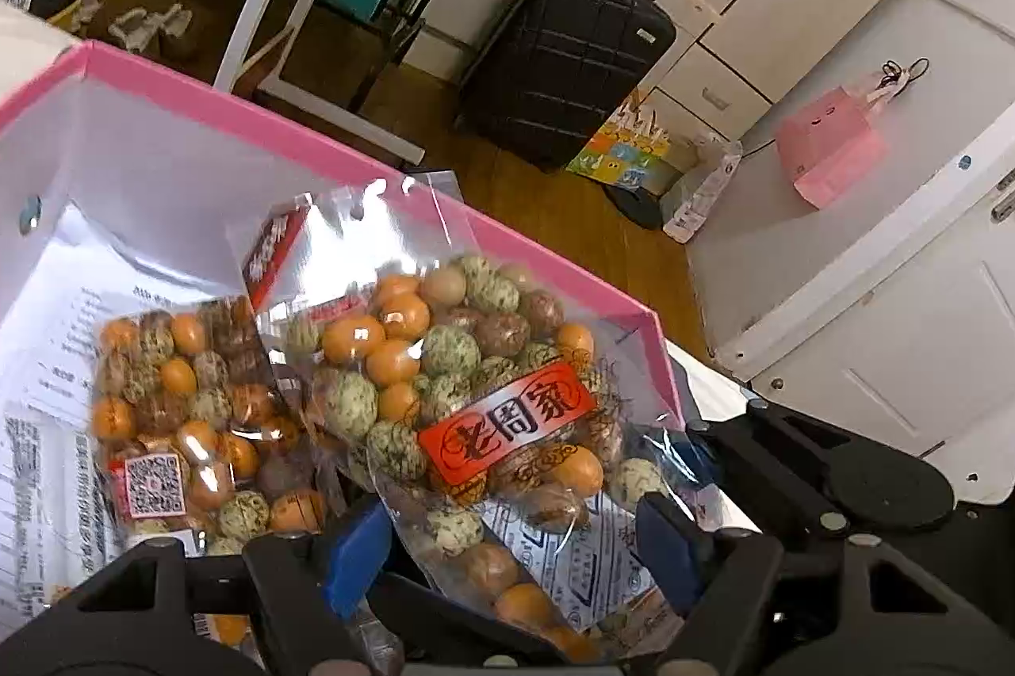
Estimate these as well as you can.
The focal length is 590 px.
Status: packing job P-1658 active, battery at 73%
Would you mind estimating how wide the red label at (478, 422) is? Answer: 1.4 centimeters
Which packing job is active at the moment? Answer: P-1658
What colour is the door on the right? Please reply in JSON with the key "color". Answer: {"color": "white"}
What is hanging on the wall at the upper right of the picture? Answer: A pink bag
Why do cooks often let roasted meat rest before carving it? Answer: Resting helps the meat hold on to its juices when it is cut.
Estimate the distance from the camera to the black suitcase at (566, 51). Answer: 117.6 centimeters
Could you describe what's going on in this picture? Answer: A black gripper with blue pads is reaching into an open box with a pink rim that holds clear packets of round, speckled snacks in orange, green and brown. Behind it is a room with a wooden floor, a dark suitcase, pale drawers and a white door.
